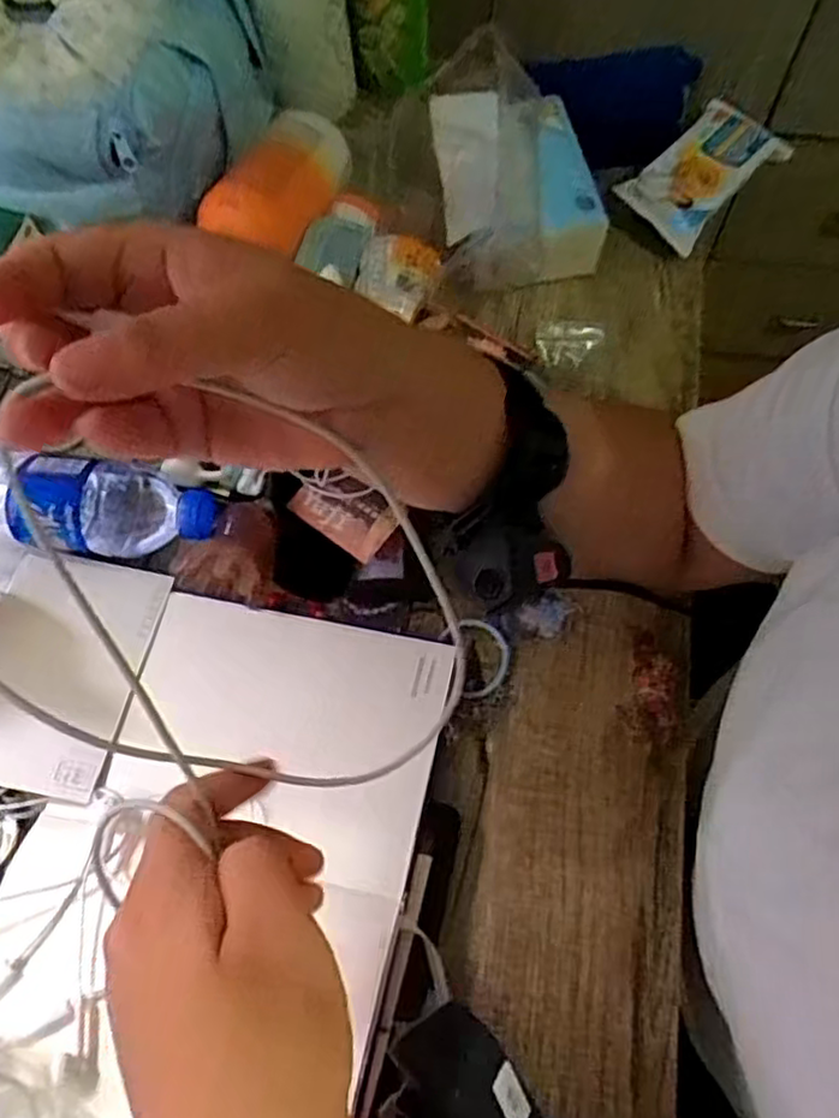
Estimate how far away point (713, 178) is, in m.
0.578
